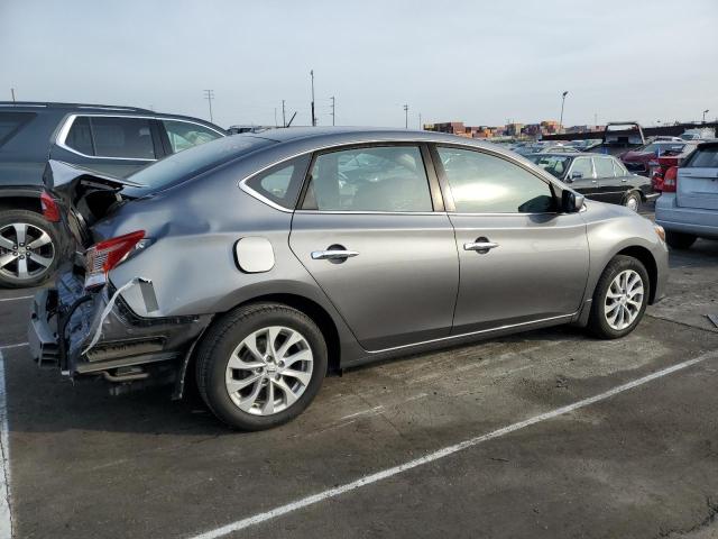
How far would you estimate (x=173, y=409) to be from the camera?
11.7ft

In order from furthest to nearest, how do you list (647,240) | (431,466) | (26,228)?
(26,228), (647,240), (431,466)

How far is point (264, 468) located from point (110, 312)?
1.08 meters

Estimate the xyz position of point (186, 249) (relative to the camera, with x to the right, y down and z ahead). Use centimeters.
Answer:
(-87, -10, 295)

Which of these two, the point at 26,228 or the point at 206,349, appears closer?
the point at 206,349

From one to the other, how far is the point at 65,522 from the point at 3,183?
4.57m

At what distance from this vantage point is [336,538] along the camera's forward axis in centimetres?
244

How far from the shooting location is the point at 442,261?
3650 mm

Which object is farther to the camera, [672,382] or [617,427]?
[672,382]

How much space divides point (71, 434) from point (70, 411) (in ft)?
0.95

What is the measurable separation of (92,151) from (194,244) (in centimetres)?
421

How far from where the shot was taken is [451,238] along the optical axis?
146 inches

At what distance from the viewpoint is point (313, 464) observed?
9.78 feet

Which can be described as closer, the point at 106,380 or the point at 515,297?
the point at 106,380

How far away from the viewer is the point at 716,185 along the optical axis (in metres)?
7.50

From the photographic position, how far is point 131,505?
2.63 m

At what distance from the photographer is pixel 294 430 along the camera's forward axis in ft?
10.9

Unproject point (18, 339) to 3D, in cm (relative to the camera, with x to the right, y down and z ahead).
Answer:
(-275, 57, 474)

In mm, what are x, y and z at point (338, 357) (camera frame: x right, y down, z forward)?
(-125, 531, 3541)

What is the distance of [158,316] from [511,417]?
2090 millimetres

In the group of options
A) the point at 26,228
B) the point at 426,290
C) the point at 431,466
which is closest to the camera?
the point at 431,466

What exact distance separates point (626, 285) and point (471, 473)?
2.53m

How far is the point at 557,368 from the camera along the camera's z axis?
166 inches
